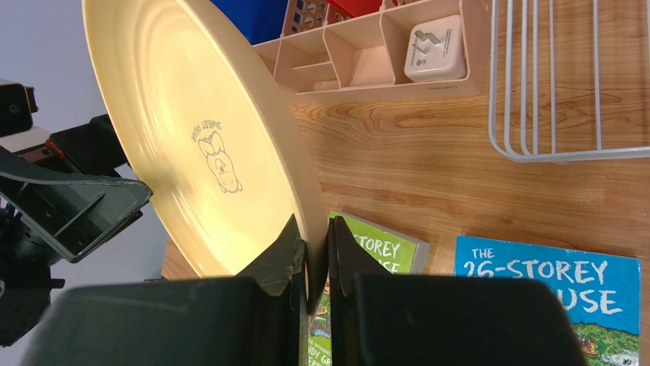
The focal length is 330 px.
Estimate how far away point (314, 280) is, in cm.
10.9
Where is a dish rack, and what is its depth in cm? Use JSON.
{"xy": [519, 146], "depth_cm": 31.4}
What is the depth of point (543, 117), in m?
0.304
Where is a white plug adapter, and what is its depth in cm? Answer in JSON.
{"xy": [436, 52], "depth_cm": 31.8}
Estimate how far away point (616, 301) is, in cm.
23.5
